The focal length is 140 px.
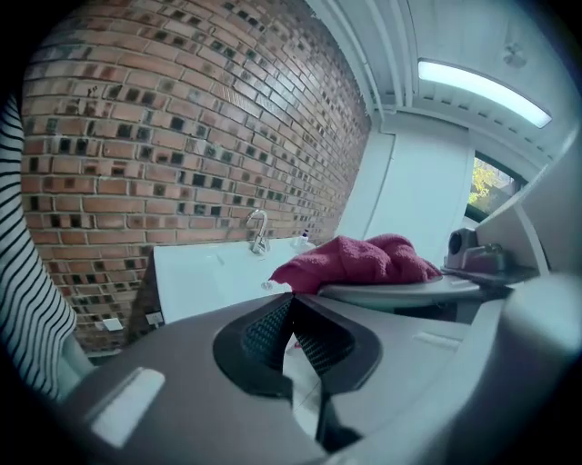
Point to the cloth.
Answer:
[358,259]

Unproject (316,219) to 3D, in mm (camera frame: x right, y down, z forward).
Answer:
(220, -103, 1261)

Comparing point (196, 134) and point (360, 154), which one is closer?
point (196, 134)

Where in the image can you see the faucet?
[257, 232]

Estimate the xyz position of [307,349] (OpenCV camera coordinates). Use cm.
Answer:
(1.2, 9.2, 8.6)

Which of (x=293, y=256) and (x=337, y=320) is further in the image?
(x=293, y=256)

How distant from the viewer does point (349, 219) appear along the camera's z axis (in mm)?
1694

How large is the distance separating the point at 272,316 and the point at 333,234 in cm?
177.5

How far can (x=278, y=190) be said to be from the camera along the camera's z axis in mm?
787

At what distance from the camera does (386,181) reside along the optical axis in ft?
4.573

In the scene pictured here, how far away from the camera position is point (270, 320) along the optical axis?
7.7cm

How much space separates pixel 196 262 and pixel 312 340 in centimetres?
57.3

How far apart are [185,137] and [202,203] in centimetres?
26.3

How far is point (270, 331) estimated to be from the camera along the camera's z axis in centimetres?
7.6

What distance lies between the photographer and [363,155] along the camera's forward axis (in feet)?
5.037

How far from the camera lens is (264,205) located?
75.4cm

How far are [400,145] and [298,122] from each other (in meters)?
1.460

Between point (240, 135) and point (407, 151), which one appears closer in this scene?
point (240, 135)

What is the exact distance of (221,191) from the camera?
54.4cm
